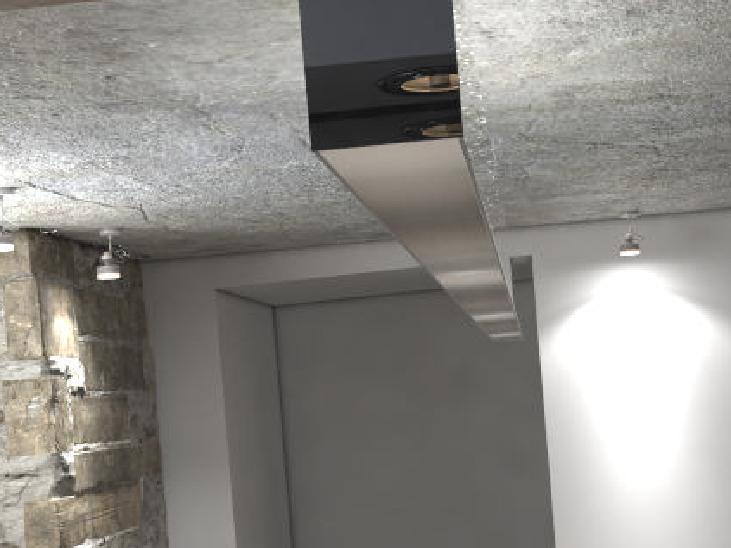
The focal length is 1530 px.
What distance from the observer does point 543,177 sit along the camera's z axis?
15.6ft

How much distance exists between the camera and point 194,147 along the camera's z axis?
3748mm

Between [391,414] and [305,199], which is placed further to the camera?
[391,414]

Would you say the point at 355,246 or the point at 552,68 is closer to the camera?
the point at 552,68

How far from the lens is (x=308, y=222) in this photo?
5.42 meters

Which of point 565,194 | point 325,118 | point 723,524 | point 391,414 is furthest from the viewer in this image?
point 391,414

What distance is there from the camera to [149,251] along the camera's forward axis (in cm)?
595

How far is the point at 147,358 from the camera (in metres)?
6.15

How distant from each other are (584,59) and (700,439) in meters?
3.24

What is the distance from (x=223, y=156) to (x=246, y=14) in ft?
4.51

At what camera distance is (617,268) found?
6098mm

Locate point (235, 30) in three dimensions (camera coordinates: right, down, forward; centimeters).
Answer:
(-22, -41, 264)

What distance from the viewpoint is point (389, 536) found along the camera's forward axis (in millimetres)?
7478

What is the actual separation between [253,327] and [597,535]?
1930 millimetres

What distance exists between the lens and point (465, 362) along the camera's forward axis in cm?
750

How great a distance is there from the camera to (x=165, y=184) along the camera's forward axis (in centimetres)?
428

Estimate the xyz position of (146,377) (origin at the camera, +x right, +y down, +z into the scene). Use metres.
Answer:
(-0.88, 0.42, 6.13)

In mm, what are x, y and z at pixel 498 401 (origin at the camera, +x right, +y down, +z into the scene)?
(652, 626, 7465)

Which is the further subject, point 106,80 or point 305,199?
point 305,199

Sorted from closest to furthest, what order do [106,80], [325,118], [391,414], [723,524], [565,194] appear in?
[325,118] → [106,80] → [565,194] → [723,524] → [391,414]

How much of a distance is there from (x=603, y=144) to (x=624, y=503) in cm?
225

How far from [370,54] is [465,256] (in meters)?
0.64

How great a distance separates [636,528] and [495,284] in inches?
177
